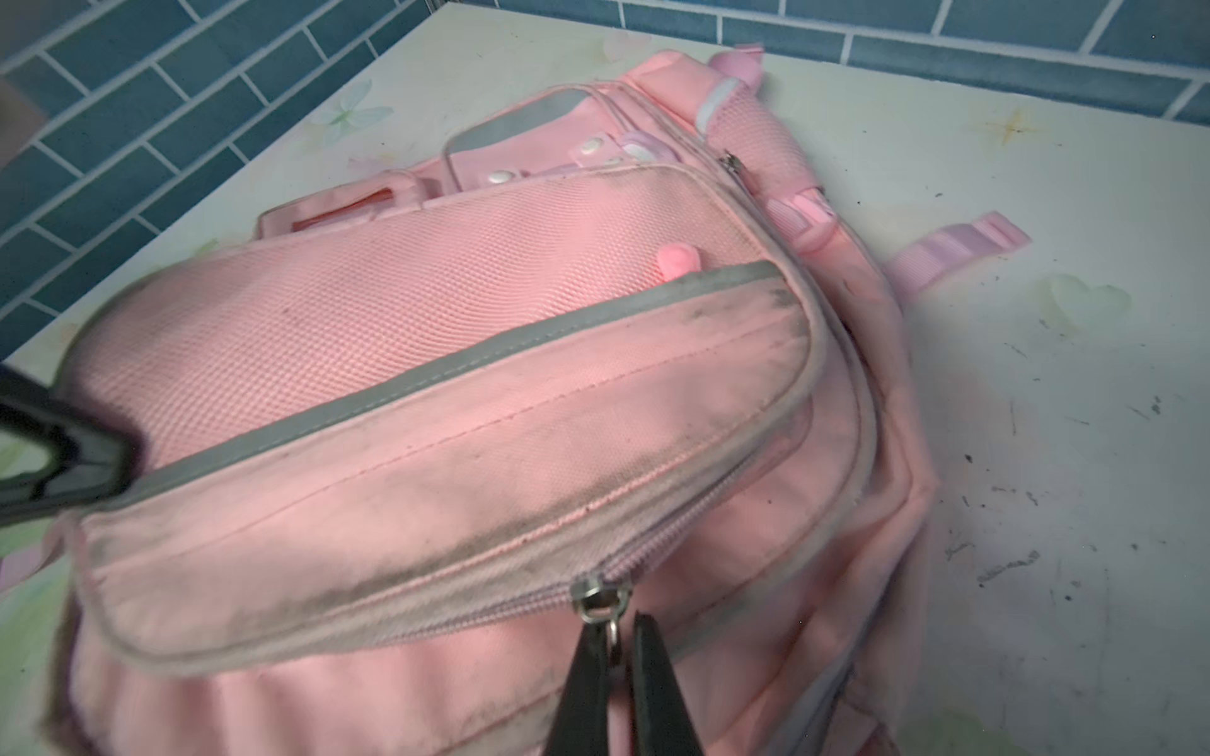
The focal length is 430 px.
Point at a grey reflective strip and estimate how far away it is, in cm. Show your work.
Location: (695, 285)
Endpoints: (135, 482), (766, 260)
Size in the image = √((766 - 135)² + (482 - 260)²) = 669 px
Physical size ≈ 20.8 cm
Depth = focal length · physical size / size in the image = 430 · 20.8 / 669 = 13.4 cm
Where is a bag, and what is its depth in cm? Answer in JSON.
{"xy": [535, 368], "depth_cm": 12.7}
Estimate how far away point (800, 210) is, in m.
0.27
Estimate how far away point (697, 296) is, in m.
0.14
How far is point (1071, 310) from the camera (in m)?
0.22
